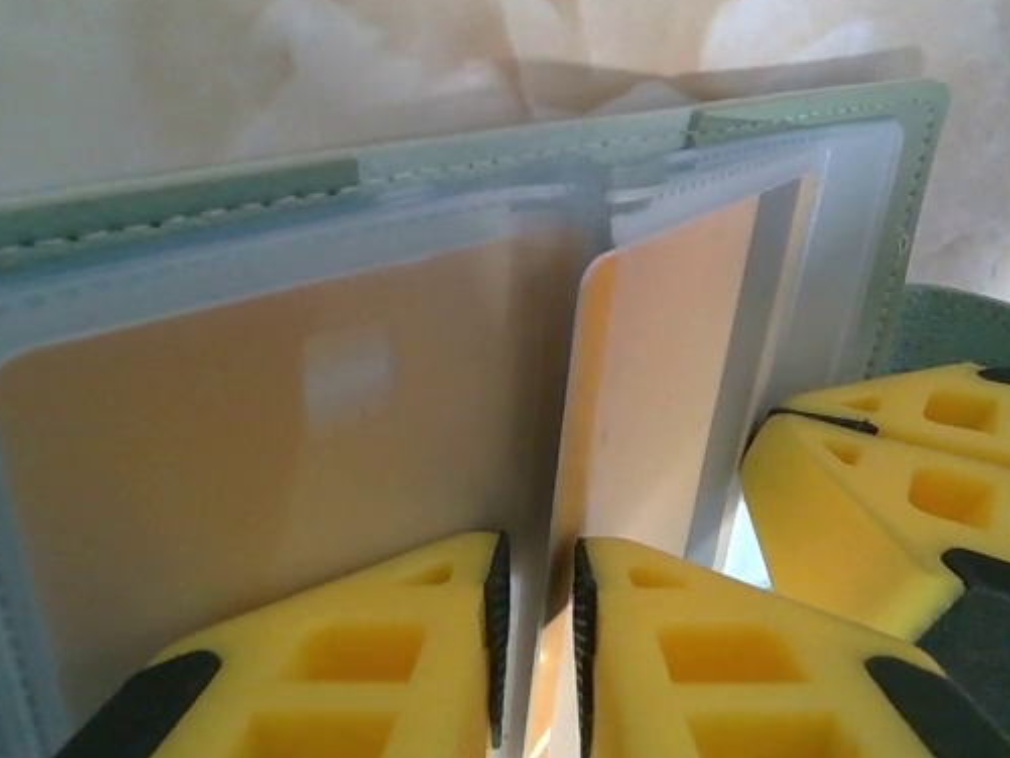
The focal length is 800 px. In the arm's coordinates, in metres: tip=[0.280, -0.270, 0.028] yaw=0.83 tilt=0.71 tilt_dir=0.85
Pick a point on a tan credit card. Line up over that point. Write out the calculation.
Tan credit card: at (682, 297)
Spot straight below the gripper: (524, 555)
Error right in the image ≈ 0.026 m
Error up in the image ≈ 0.026 m
Image right, in the arm's axes = (cos(yaw), sin(yaw)) = (cos(0.83), sin(0.83)) = (0.675, 0.738)
Image up, in the arm's axes = (-sin(yaw), cos(yaw)) = (-0.738, 0.675)
Move = error right * image right + error up * image up = 0.026 * (0.675, 0.738) + 0.026 * (-0.738, 0.675) = (-0.002, 0.037) m
Goal = tip + move = (0.280, -0.270) + (-0.002, 0.037) = (0.278, -0.233) m
Distance to move = sqrt((-0.002)^2 + 0.037^2) = 0.037 m
Lined up before the move (within 0.02 m)? 0.037 >= 0.02, so no
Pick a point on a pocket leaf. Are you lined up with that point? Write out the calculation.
Pocket leaf: at (662, 377)
Spot straight below the gripper: (524, 555)
Error right in the image ≈ 0.023 m
Error up in the image ≈ 0.016 m
Image right, in the arm's axes = (cos(yaw), sin(yaw)) = (cos(0.83), sin(0.83)) = (0.675, 0.738)
Image up, in the arm's axes = (-sin(yaw), cos(yaw)) = (-0.738, 0.675)
Move = error right * image right + error up * image up = 0.023 * (0.675, 0.738) + 0.016 * (-0.738, 0.675) = (0.004, 0.028) m
Goal = tip + move = (0.280, -0.270) + (0.004, 0.028) = (0.284, -0.242) m
Distance to move = sqrt(0.004^2 + 0.028^2) = 0.028 m
Lined up (within 0.02 m)? 0.028 >= 0.02, so no
